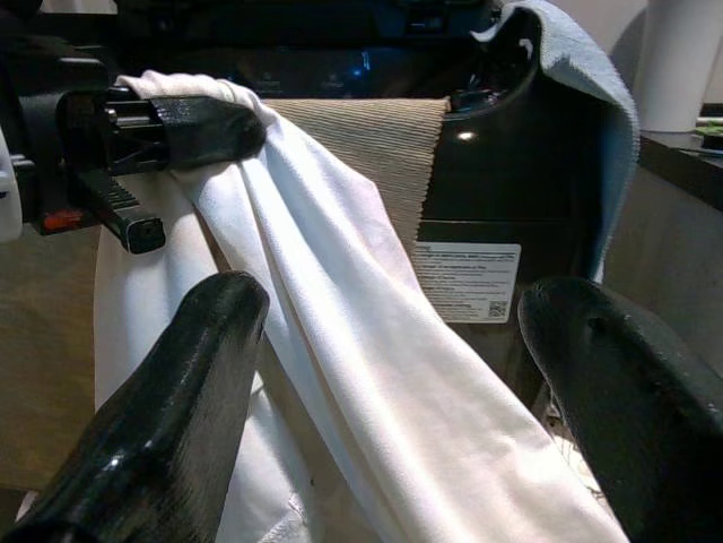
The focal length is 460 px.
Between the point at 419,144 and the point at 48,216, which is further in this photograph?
the point at 419,144

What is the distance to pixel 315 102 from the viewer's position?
232 mm

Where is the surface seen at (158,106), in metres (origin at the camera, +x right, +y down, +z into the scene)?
(-0.082, -0.065, 0.185)

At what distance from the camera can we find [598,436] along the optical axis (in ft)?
0.254

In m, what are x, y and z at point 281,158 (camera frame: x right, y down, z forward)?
(-0.037, -0.050, 0.213)

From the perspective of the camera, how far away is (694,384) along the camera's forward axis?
6.1 centimetres

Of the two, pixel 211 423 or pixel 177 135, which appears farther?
pixel 177 135

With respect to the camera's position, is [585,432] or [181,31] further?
[181,31]

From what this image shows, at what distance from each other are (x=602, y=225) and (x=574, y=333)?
190 mm

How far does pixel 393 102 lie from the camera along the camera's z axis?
232 mm

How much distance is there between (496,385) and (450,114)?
135 millimetres

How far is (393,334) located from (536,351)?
12.0cm

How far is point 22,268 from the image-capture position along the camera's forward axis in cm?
24.9

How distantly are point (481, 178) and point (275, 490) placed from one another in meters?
0.179

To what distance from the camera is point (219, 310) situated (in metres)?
0.076

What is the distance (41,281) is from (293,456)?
0.167 metres

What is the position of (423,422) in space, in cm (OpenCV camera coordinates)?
(2.9, 7.2, 21.1)

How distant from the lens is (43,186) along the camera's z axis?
16.4 centimetres

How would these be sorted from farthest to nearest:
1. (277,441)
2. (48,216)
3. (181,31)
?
(181,31) > (277,441) > (48,216)

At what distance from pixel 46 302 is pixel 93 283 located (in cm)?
4.1

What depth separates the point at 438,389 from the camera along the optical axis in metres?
0.217

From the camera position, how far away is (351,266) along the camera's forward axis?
0.700 ft

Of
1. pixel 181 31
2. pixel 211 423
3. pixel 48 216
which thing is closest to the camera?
pixel 211 423
